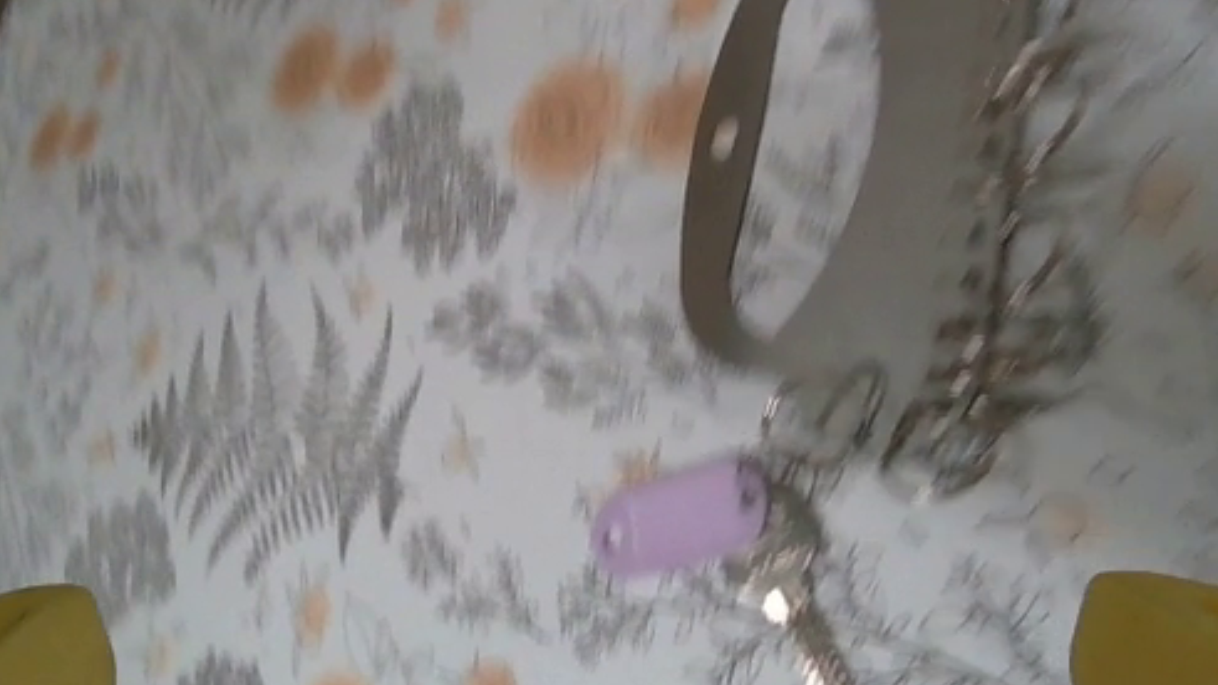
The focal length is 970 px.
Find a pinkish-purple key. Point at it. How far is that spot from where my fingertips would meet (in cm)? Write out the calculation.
Where the fingertips would meet: pixel (592, 624), depth ≈ 9.3 cm
Pinkish-purple key: pixel (690, 517), depth ≈ 23.0 cm
Ahead = object depth - fingertip depth = 23.0 - 9.3 = 13.7 cm
Right of the fingertips ≈ 2.5 cm
Down from the fingertips ≈ 2.7 cm
Distance = sqrt(ahead^2 + right^2 + down^2) = sqrt(13.7^2 + 2.5^2 + 2.7^2) = 14.2 cm
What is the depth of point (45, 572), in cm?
38.7
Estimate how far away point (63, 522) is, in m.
0.391
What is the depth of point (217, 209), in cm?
39.6
